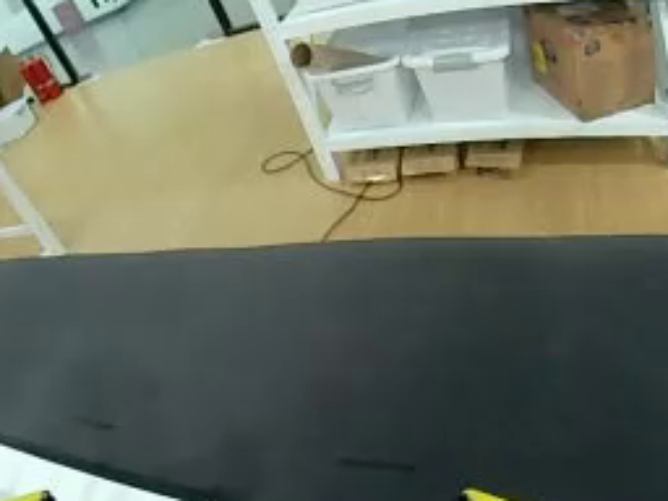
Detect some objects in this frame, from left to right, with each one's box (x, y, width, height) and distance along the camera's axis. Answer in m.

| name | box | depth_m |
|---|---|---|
| white storage bin | [305, 31, 113, 99] | 1.475 |
| white storage bin | [402, 16, 109, 107] | 1.293 |
| brown cardboard box | [402, 144, 57, 33] | 1.533 |
| brown cardboard box | [464, 141, 60, 31] | 1.445 |
| brown cardboard box | [527, 3, 128, 117] | 1.096 |

